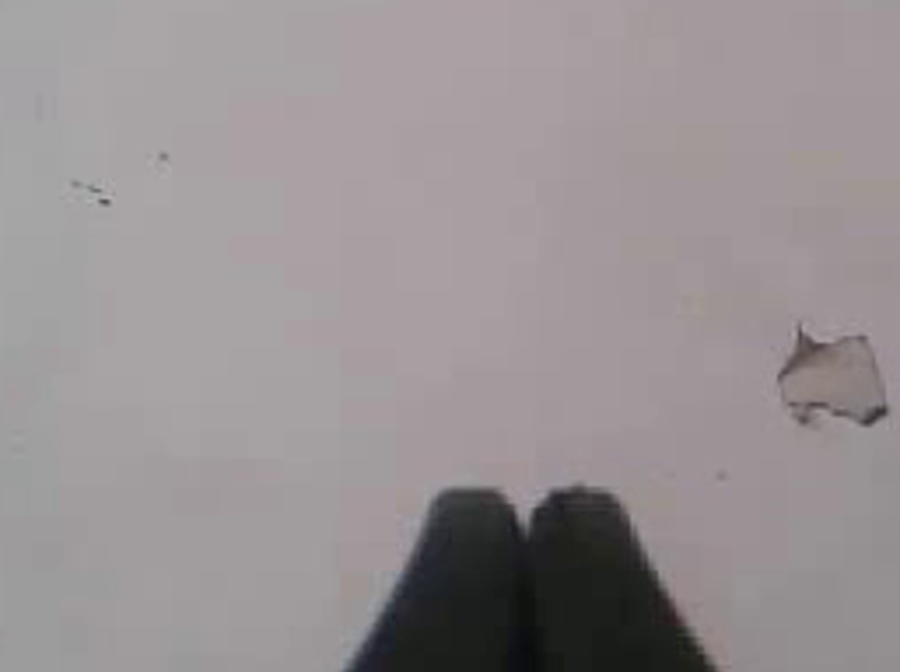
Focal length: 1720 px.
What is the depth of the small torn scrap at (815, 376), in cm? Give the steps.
Actual size ≈ 2.0 cm
Edge pixels: (779, 376), (880, 376)
Size in the image = 880 - 779 = 101 px
Depth = focal length × actual size / size in the image = 1720 × 2.0 / 101 = 34.1 cm
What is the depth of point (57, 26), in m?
0.352
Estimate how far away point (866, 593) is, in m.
0.285
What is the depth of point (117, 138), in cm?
33.2
